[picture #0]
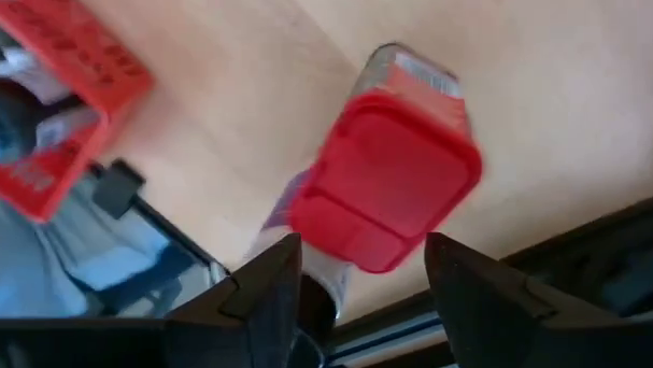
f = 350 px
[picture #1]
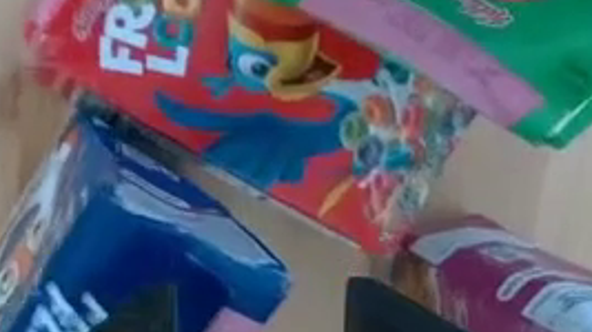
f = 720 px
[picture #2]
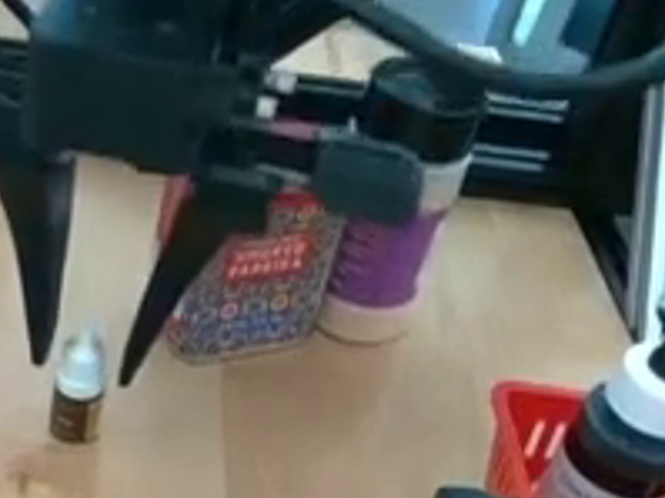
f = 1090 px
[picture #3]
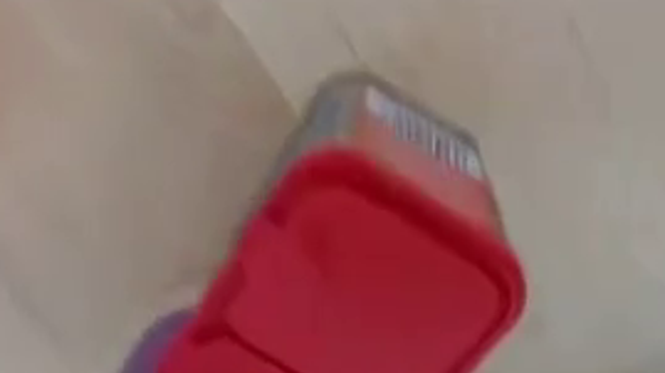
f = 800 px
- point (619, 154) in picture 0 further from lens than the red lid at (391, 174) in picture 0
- Yes.
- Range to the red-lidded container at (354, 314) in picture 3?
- Looks like 5.5 inches.
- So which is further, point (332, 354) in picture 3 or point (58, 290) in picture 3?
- Point (58, 290) in picture 3, by depth.
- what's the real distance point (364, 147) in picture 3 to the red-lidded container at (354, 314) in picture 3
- That's roughly 1.1 inches.
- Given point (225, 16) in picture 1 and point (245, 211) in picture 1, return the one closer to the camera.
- Point (225, 16) in picture 1, by the look of it.
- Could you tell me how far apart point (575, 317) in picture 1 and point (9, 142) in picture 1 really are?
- It comes to 6.5 inches.
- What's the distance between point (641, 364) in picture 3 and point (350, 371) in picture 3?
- I get 4.6 inches.
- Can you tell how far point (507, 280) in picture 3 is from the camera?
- That's 5.4 inches.
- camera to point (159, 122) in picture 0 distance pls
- About 8.8 inches from the camera.
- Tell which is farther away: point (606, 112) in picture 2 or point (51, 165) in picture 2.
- Point (606, 112) in picture 2, I'd say.
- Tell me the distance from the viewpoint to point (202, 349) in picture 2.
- 17.1 inches from the camera.
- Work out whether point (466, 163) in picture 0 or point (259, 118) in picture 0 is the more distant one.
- The farther one is point (259, 118) in picture 0.
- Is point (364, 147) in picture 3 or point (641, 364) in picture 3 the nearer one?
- Going with point (364, 147) in picture 3.
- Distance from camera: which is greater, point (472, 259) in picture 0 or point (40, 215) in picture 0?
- Looks like point (40, 215) in picture 0.
